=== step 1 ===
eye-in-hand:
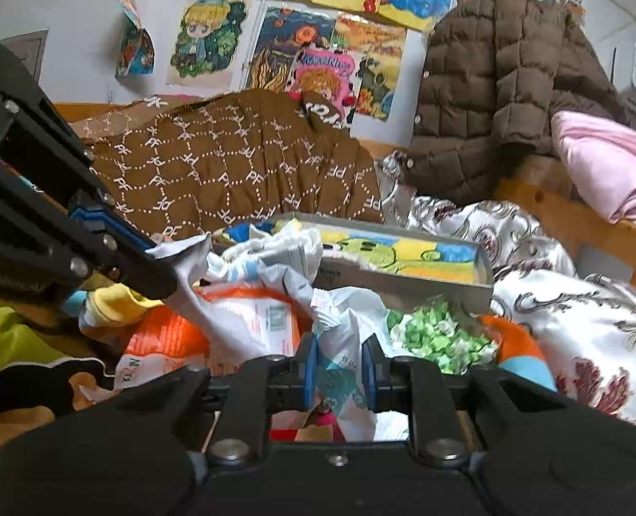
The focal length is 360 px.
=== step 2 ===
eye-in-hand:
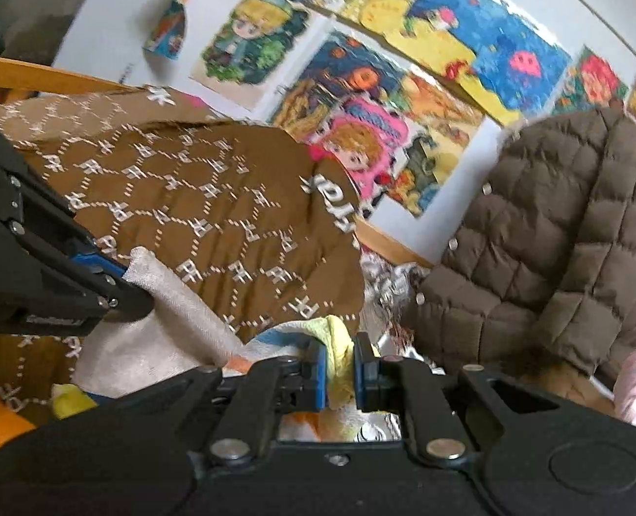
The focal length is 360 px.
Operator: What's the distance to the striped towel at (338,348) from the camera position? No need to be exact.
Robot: Along the camera's viewing axis, the striped towel at (338,348) is 5 inches out.
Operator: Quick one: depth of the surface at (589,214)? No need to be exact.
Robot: As far as I can tell, the surface at (589,214) is 17 inches from the camera.
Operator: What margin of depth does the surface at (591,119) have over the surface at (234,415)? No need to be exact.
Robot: The depth of the surface at (591,119) exceeds that of the surface at (234,415) by 16 inches.
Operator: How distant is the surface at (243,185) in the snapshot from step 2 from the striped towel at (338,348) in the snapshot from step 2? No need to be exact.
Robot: The direct distance between the striped towel at (338,348) in the snapshot from step 2 and the surface at (243,185) in the snapshot from step 2 works out to 18 inches.
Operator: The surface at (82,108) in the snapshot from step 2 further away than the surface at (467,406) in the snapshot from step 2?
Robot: yep
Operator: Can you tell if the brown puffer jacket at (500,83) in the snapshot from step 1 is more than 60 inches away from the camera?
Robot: nope
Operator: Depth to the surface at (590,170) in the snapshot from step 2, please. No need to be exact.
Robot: The distance between the lens and the surface at (590,170) in the snapshot from step 2 is 17 inches.
